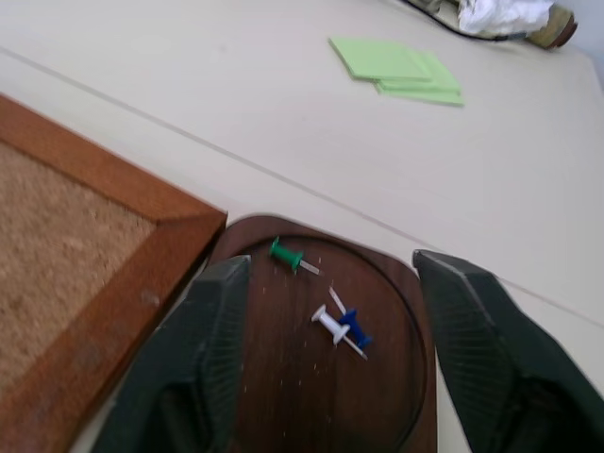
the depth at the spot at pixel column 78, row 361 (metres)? 0.104
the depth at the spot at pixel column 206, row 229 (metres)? 0.143
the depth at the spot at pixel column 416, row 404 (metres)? 0.133
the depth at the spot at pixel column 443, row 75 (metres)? 0.335
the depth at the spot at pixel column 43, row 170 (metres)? 0.143
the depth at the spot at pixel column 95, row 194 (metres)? 0.142
